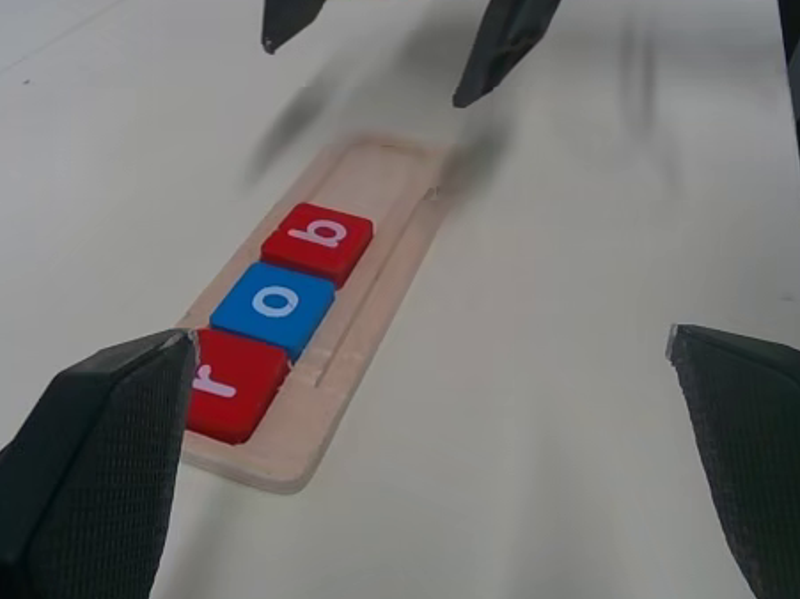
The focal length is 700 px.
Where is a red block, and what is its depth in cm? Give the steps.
Location: (321, 241)
Opposite edges: (279, 228), (360, 255)
Apparent size = √((360 - 279)² + (255 - 228)²) = 85 px
True size ≈ 3.1 cm
Depth = focal length · true size / apparent size = 700 · 3.1 / 85 = 25.5 cm
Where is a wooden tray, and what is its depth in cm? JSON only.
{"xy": [382, 179], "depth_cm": 27.8}
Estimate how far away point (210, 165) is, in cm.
29.3
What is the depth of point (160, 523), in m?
0.089
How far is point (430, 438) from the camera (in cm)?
19.2
